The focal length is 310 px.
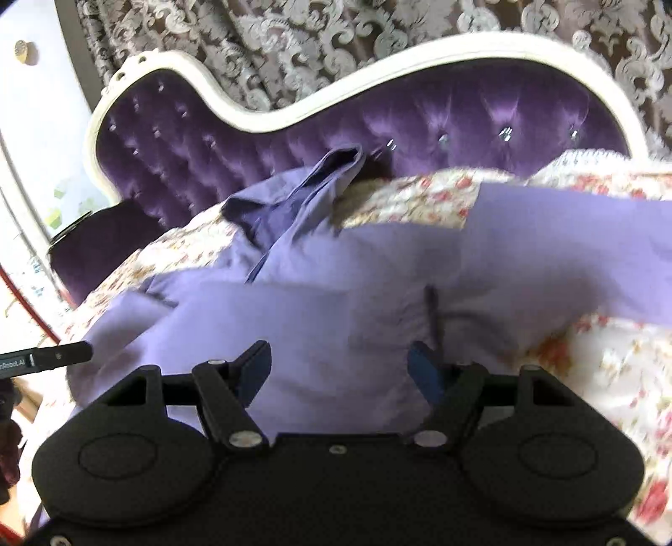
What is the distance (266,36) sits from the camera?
444mm

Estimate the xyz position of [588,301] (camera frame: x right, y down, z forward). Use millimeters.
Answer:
(132, 13, 128)

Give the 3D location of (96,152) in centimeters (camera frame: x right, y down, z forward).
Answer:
(-70.4, -36.1, 64.7)

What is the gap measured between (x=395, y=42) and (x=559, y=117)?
0.288 meters

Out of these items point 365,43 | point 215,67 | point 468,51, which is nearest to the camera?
point 468,51

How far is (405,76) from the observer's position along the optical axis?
1.278 feet

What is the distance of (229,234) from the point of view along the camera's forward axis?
1.629ft

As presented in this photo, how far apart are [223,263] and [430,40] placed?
0.437 metres

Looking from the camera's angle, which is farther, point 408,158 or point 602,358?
point 408,158

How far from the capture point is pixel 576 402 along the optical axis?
6.1 centimetres

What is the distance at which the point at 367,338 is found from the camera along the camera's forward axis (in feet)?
0.621

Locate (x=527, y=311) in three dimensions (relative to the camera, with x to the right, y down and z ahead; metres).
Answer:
(0.099, 0.018, 0.144)

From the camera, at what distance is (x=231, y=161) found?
65.9cm

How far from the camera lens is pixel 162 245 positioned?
0.609 m

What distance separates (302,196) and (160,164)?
0.562 m

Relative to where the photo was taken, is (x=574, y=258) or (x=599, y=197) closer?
(x=574, y=258)

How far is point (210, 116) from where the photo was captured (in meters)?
0.634

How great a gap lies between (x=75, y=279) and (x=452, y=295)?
2.817ft

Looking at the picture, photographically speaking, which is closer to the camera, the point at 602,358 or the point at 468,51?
the point at 602,358

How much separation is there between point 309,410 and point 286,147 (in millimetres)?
536

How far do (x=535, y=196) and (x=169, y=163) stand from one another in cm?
80.9

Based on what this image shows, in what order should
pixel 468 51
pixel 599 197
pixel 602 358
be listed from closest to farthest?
pixel 602 358 < pixel 599 197 < pixel 468 51

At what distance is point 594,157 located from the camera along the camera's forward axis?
27.8cm
